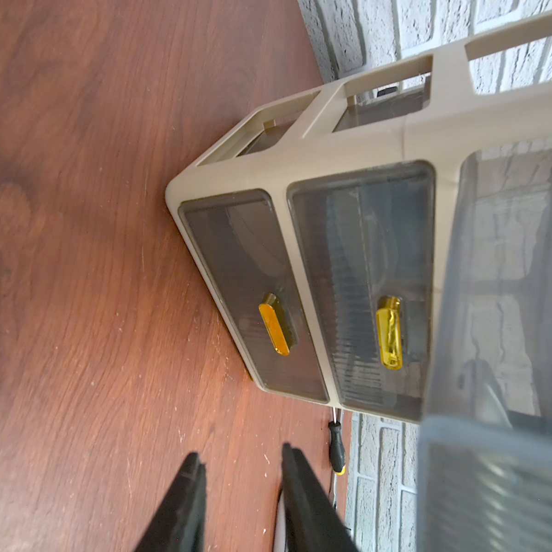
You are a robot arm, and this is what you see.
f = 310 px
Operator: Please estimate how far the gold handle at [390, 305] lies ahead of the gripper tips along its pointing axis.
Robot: ~8.4 centimeters
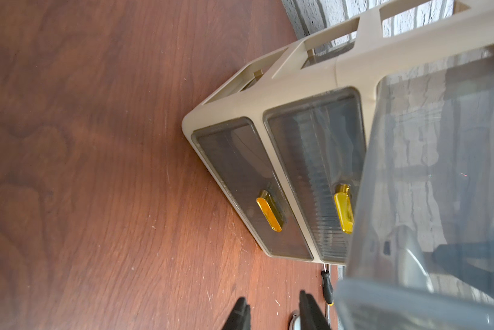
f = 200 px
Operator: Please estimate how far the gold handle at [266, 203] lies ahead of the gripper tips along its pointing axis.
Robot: ~10.5 centimeters
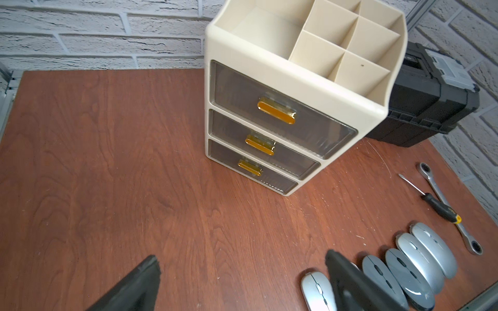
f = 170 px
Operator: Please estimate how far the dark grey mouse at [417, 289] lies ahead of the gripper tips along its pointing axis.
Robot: ~12.6 centimeters
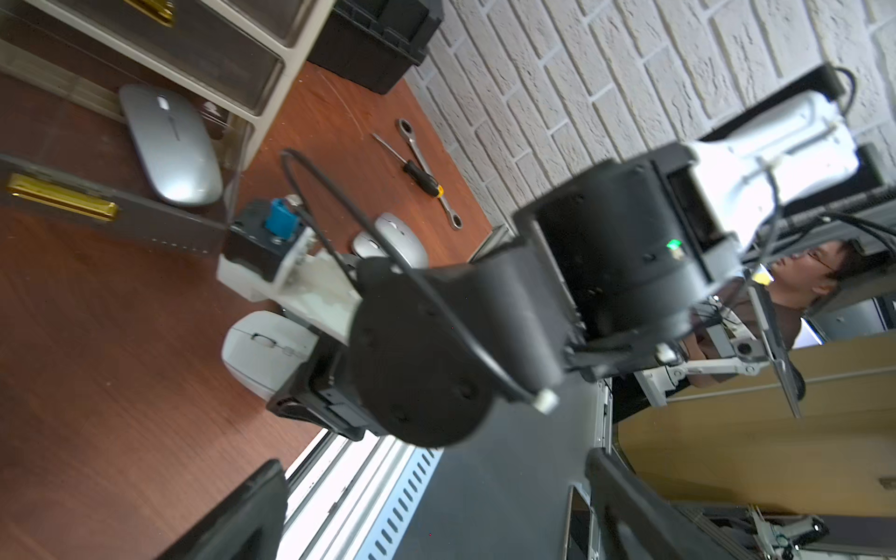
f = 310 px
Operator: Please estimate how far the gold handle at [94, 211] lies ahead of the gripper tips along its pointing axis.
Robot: ~15.1 centimeters
